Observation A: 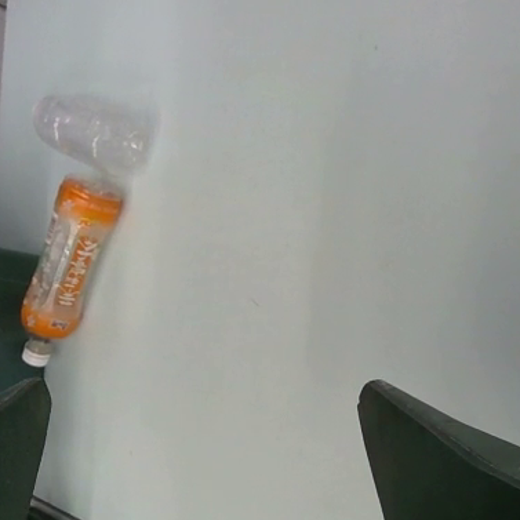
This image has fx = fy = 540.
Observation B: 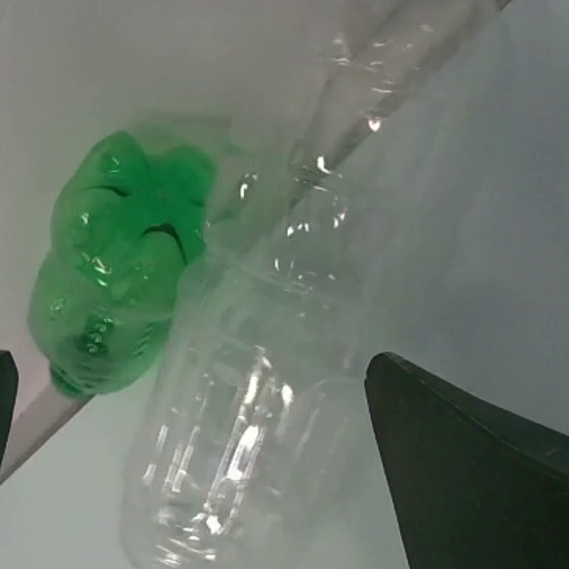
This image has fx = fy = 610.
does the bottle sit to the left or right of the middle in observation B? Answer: Left.
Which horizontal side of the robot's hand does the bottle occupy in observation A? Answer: Left.
